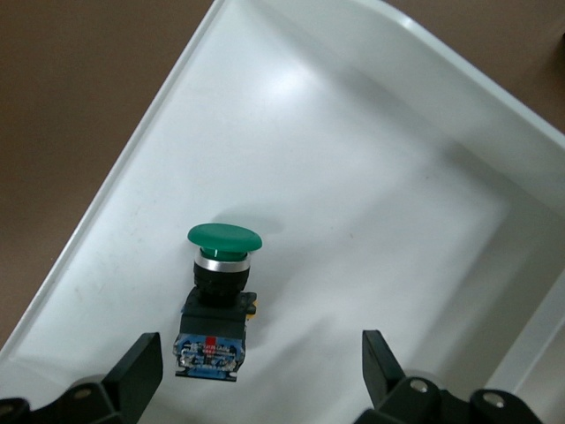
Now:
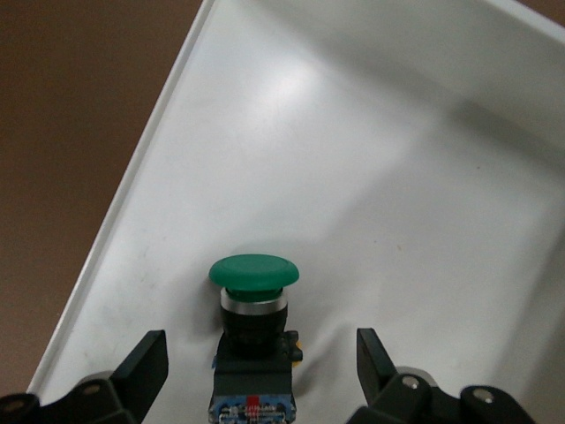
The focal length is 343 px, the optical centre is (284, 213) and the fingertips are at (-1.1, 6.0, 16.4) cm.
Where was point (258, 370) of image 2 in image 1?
[218, 317]
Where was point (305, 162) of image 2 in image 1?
[281, 154]
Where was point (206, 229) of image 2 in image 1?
[190, 197]
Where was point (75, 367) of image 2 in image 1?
[66, 298]
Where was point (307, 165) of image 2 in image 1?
[283, 156]
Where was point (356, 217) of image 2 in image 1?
[318, 205]
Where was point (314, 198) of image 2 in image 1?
[285, 184]
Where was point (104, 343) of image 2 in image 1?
[93, 282]
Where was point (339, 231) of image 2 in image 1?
[302, 215]
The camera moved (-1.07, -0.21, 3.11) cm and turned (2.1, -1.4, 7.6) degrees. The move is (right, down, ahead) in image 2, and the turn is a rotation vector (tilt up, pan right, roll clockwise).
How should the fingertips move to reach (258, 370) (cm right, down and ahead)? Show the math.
Match in image 1: (218, 317)
Lens distortion: small
Corrected for the turn = (218, 317) rotated by (-2.1, 1.4, -7.6) degrees = (241, 338)
Shift in y = 338 - 370 = -32 px
Pixels from centre = 338 - 213 = 125 px
Depth = (focal length × move down - pixels from centre × move ahead) / shift = (343 × (-0.21) - 125 × 3.11) / (-32) = (-72.03 - 388.75) / (-32) = -460.78 / (-32) = 14.4 cm
Right of the camera = (x - centre x) × depth / focal length = (258 - 284) × 14.4 / 343 = -1.1 cm
Down from the camera = (y - centre y) × depth / focal length = (370 - 213) × 14.4 / 343 = 6.6 cm
Offset = (right, down, depth) - fingertips = (-1.1, 6.6, 14.4) - (-1.1, 6.0, 16.4) = (0.0, 0.6, -2.0) cm
If I closed now, would that point be between the fingertips? yes
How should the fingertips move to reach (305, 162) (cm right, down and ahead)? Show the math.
Match in image 1: (281, 154)
Lens distortion: small
Corrected for the turn = (281, 154) rotated by (-2.1, 1.4, -7.6) degrees = (282, 167)
Shift in x = 282 - 305 = -23 px
Pixels from centre = 282 - 284 = -2 px
Depth = (focal length × move right - pixels from centre × move ahead) / shift = (343 × (-1.07) - (-2) × 3.11) / (-23) = (-367.01 - (-6.22)) / (-23) = -360.79 / (-23) = 15.7 cm
Right of the camera = (x - centre x) × depth / focal length = (305 - 284) × 15.7 / 343 = 1.0 cm
Down from the camera = (y - centre y) × depth / focal length = (162 - 213) × 15.7 / 343 = -2.3 cm
Offset = (right, down, depth) - fingertips = (1.0, -2.3, 15.7) - (-1.1, 6.0, 16.4) = (2.1, -8.3, -0.7) cm
If I closed now, would that point be between the fingertips? no
